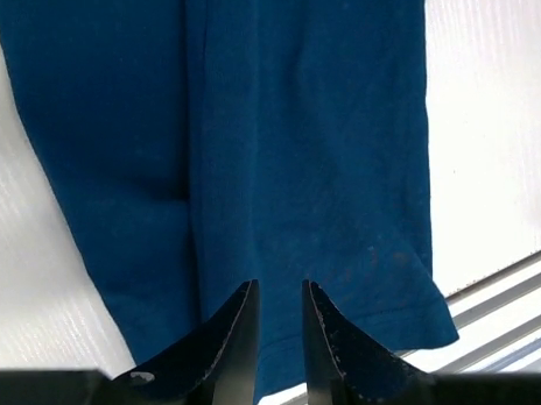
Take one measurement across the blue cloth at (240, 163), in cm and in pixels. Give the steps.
Actual size ≈ 17.8 cm
Edges: (51, 180), (427, 148)
Apparent size = √((427 − 51)² + (180 − 148)²) = 377 px
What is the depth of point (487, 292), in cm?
28.0
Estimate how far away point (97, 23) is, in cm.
17.7
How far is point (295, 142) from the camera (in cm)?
21.2
